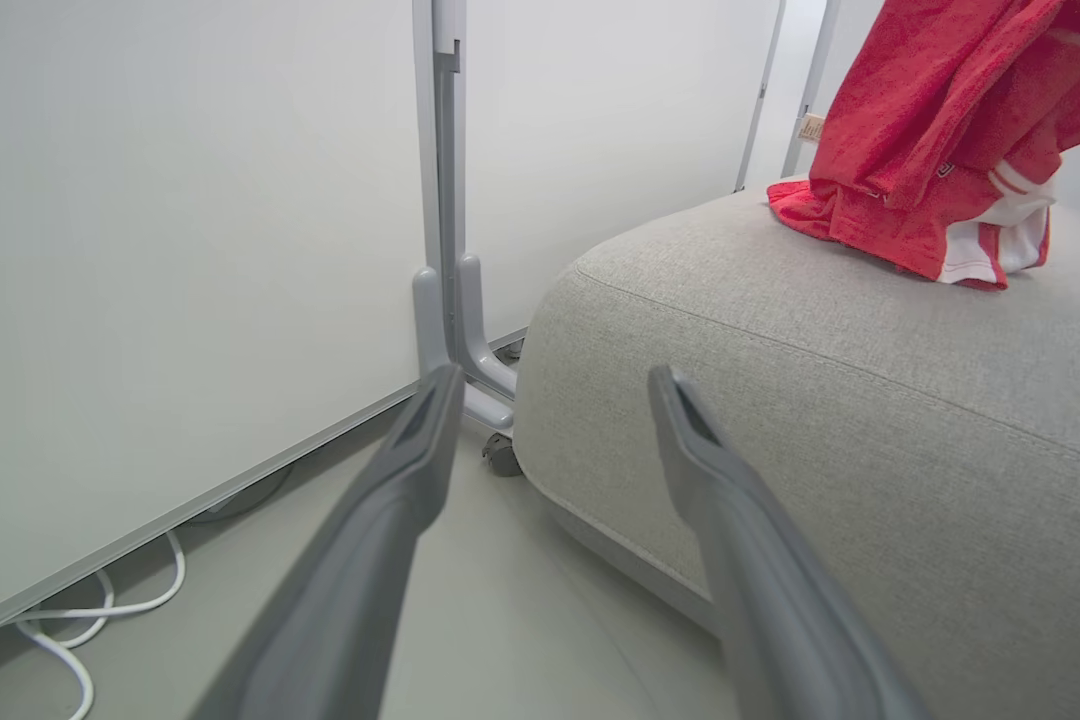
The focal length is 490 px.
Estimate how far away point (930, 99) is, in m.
0.329
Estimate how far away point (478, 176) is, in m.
0.657
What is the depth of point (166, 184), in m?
0.379
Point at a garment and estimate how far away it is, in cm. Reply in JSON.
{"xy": [987, 81], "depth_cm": 28.5}
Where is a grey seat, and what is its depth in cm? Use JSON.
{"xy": [969, 426], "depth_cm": 26.3}
